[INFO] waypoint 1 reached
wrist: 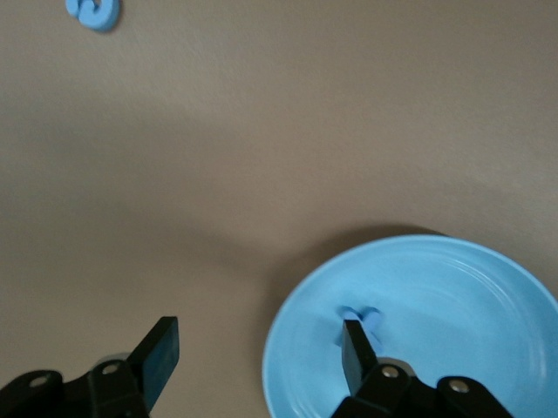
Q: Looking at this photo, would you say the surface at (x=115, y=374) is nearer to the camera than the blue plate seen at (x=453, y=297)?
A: Yes
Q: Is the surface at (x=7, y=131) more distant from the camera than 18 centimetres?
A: Yes
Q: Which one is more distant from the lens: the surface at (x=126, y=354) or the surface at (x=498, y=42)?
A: The surface at (x=126, y=354)
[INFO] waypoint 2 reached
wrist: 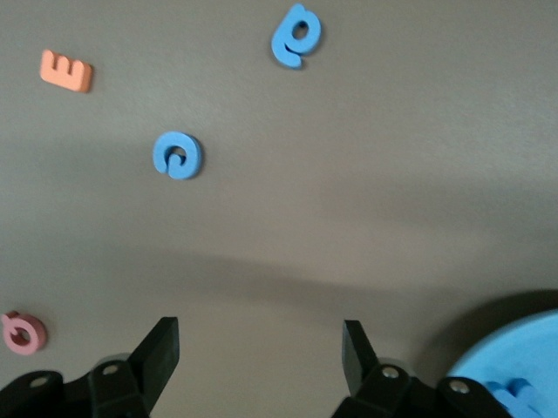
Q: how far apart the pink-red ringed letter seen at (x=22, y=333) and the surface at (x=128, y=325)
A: About 9.7 centimetres
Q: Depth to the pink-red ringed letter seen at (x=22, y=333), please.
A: About 28.1 centimetres
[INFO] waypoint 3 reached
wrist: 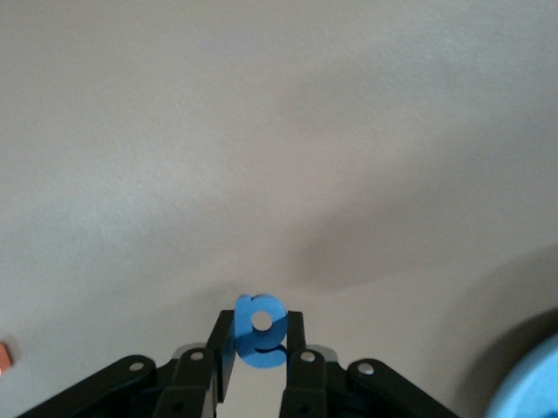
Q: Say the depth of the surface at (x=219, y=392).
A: About 12.6 centimetres
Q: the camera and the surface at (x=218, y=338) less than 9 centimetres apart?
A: No
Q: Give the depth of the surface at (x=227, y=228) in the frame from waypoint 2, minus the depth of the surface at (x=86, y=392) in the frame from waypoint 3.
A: 14.6 centimetres
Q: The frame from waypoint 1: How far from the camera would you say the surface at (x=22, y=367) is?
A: About 27.8 centimetres
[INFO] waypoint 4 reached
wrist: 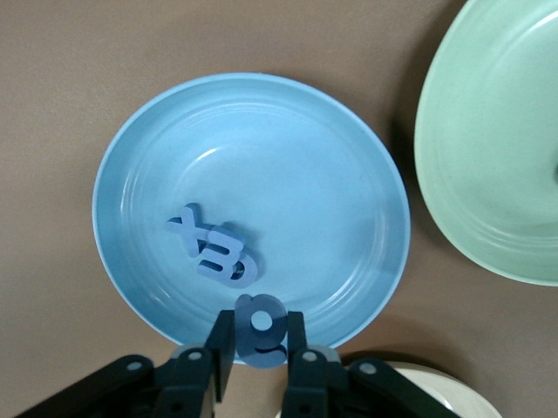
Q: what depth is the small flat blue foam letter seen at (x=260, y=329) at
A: About 14.8 centimetres
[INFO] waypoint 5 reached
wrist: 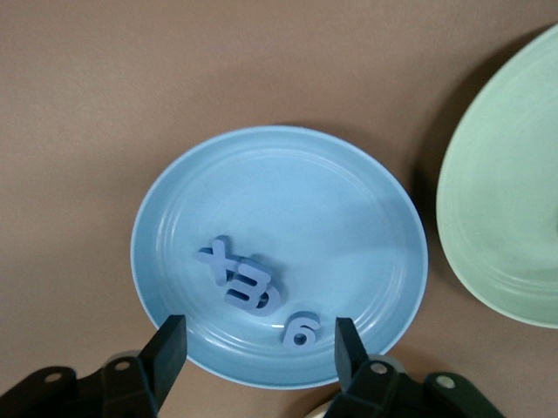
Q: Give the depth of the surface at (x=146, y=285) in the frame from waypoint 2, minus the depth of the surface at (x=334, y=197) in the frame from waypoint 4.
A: 4.0 centimetres
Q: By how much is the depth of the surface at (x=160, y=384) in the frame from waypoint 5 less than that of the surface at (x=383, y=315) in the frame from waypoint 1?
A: 11.2 centimetres
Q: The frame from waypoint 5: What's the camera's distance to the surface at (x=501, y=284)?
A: About 23.2 centimetres
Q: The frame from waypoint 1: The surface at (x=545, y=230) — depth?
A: About 22.0 centimetres
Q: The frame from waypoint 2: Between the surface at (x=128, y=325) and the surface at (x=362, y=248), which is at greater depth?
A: The surface at (x=128, y=325)
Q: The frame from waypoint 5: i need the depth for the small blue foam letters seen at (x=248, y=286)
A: About 23.8 centimetres
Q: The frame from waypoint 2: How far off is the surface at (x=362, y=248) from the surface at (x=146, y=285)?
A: About 16.4 centimetres
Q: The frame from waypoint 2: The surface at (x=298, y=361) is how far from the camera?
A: About 25.3 centimetres
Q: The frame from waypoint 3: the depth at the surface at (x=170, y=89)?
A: About 18.9 centimetres
